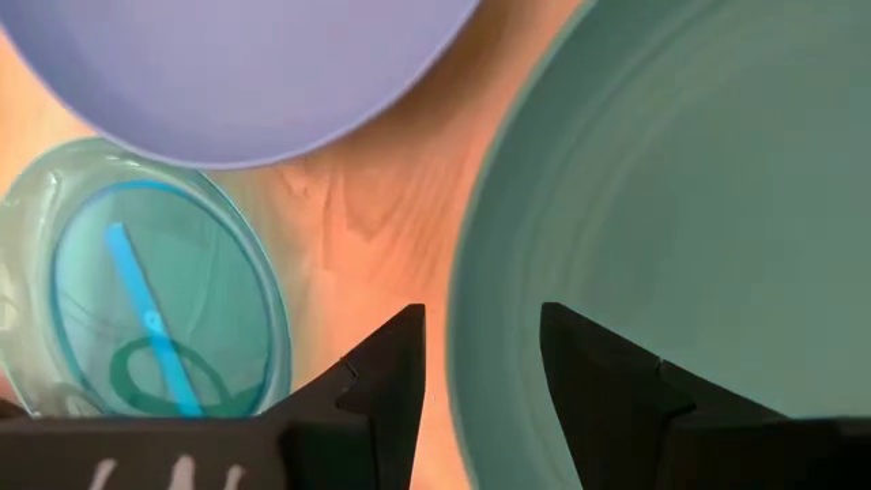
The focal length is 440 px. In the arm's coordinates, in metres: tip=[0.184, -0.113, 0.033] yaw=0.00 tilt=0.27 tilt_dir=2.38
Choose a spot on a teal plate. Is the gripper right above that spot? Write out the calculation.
Teal plate: at (672, 196)
Spot straight below the gripper: (494, 285)
Error right in the image ≈ 0.055 m
Error up in the image ≈ 0.030 m
Image right, in the arm's axes = (cos(yaw), sin(yaw)) = (cos(0.00), sin(0.00)) = (1.000, 0.000)
Image up, in the arm's axes = (-sin(yaw), cos(yaw)) = (0.000, 1.000)
Move = error right · image right + error up · image up = 0.055 · (1.000, 0.000) + 0.030 · (0.000, 1.000) = (0.055, 0.030) m
New position = tip + move = (0.184, -0.113) + (0.055, 0.030) = (0.239, -0.083) m
Length of the move = √(0.055² + 0.030²) = 0.063 m
Lined up (within 0.02 m)? 0.063 ≥ 0.02, so no
